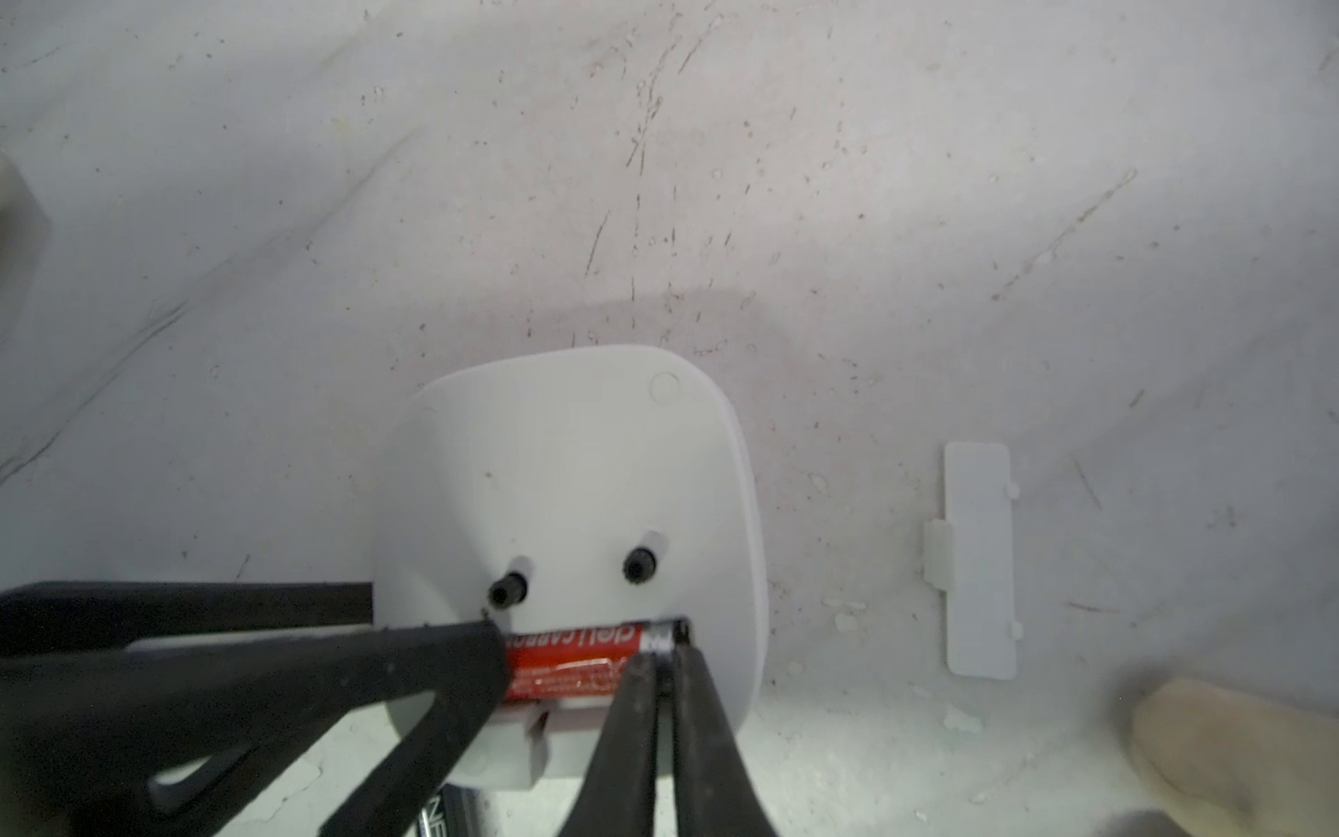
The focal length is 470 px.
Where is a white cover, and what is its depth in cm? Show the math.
Pixel: (978, 557)
Edge pixels: (922, 562), (1014, 560)
Size in pixels = √((1014 − 922)² + (562 − 560)²) = 92 px
Real size ≈ 2.4 cm
Depth = focal length × real size ÷ size in pixels = 470 × 2.4 ÷ 92 = 12.3 cm
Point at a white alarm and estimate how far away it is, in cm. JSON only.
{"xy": [565, 470], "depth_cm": 10.7}
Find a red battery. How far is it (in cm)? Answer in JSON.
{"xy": [574, 664], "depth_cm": 10.1}
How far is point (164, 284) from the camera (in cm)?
17.6
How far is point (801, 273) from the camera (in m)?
0.146
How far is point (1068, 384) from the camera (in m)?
0.132
